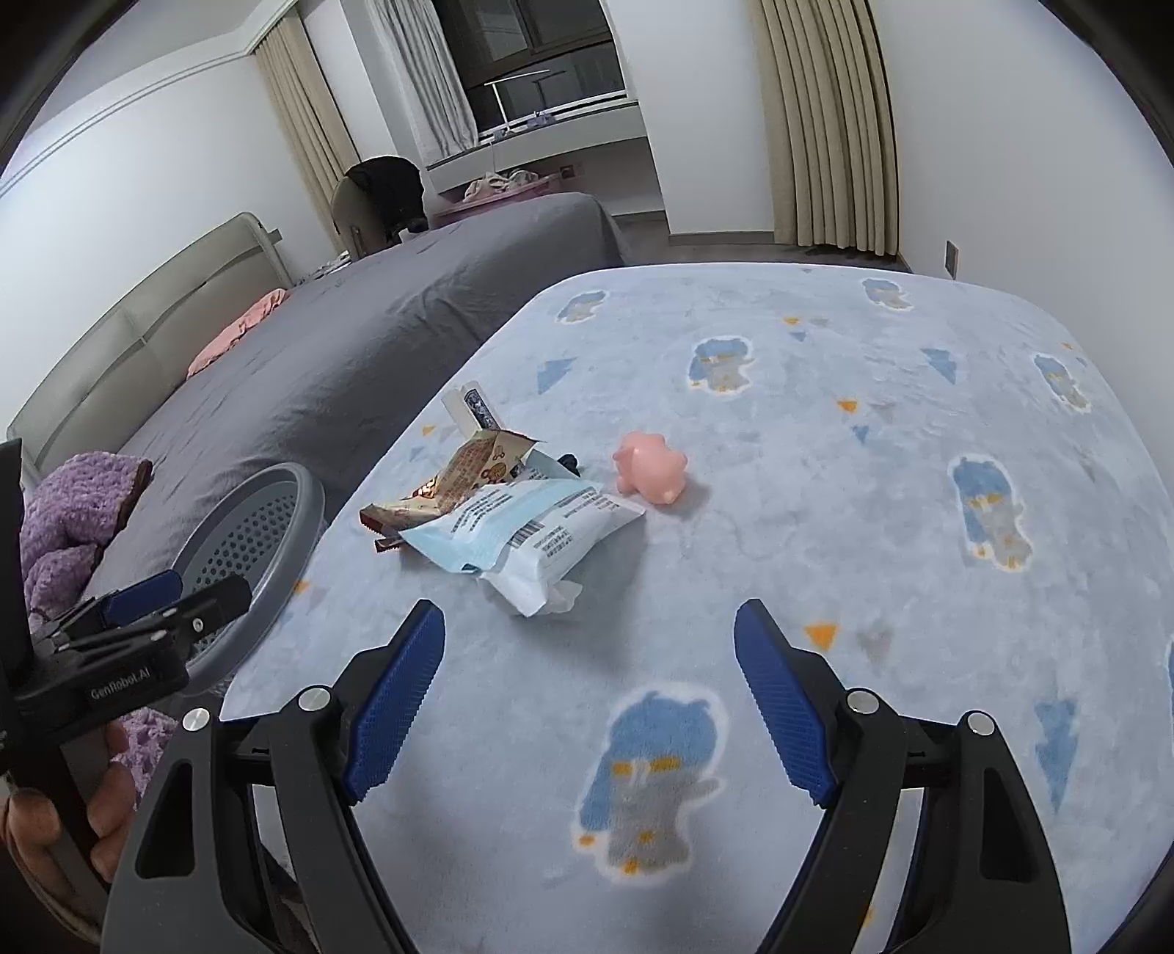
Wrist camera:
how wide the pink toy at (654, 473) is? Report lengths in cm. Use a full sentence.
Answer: The real width of the pink toy at (654, 473) is roughly 4.4 centimetres.
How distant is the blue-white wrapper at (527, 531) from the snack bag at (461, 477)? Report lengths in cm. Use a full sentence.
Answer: The distance separating the snack bag at (461, 477) and the blue-white wrapper at (527, 531) is roughly 6.7 centimetres.
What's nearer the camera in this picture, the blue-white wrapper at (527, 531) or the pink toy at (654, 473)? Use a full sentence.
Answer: The blue-white wrapper at (527, 531) and the pink toy at (654, 473) differ in depth, and the closer of them is the blue-white wrapper.
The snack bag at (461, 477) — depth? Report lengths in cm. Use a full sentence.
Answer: By my estimate, the snack bag at (461, 477) is 23.9 centimetres from the camera.
